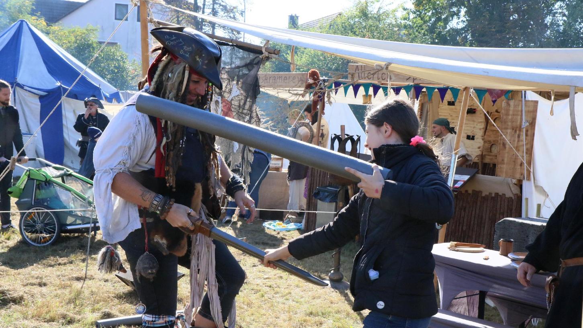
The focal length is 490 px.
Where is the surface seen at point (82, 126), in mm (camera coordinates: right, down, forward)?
(-3555, -647, 8375)

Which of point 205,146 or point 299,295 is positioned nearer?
point 205,146

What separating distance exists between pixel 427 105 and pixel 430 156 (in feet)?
24.2

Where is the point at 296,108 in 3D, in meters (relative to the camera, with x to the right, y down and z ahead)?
(0.06, -0.72, 6.38)

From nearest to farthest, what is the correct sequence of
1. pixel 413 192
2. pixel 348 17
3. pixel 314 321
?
pixel 413 192, pixel 314 321, pixel 348 17

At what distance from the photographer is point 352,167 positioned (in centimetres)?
161

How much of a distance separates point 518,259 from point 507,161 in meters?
3.11

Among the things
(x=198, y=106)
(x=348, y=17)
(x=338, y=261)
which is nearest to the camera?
(x=198, y=106)

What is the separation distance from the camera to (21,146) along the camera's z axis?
6.72 m

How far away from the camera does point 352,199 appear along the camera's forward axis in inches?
86.5

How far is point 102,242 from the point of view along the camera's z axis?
248 inches

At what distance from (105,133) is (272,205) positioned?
21.2ft

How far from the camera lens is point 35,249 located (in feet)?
19.0

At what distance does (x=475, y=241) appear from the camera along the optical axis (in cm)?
585

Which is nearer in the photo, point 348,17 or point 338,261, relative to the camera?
point 338,261

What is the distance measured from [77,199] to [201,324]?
4.03 meters

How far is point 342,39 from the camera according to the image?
5.64 m

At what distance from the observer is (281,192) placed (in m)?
8.62

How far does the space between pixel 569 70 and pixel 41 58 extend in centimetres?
1086

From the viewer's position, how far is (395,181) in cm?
171

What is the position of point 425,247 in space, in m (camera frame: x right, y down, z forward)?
(0.51, 0.32, 1.88)

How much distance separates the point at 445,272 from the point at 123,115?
95.9 inches
